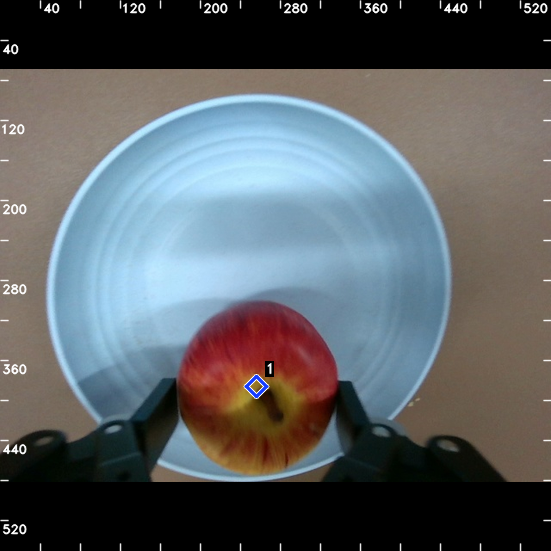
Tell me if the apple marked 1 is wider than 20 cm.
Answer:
No.
